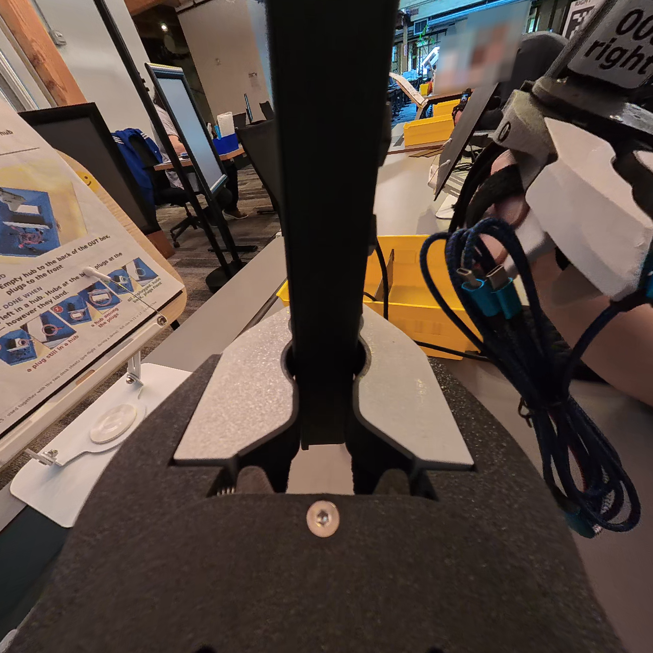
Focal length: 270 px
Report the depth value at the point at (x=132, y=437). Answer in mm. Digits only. 66
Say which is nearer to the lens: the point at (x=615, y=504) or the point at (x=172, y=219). point at (x=615, y=504)
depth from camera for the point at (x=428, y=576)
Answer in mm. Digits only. 43
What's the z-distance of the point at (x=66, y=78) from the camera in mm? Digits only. 2006
